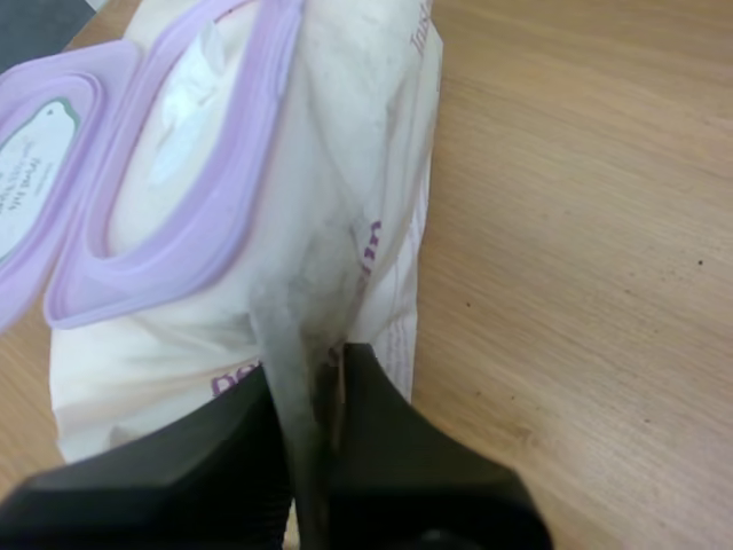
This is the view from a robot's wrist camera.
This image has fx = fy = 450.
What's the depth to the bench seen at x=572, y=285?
From the lens, the bench seen at x=572, y=285 is about 15.7 cm away.
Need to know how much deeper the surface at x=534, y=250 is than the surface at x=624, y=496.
From the camera, the surface at x=534, y=250 is more distant than the surface at x=624, y=496 by 3.2 cm.
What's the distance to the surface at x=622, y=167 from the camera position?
Seen from the camera, the surface at x=622, y=167 lies at a depth of 16.7 cm.
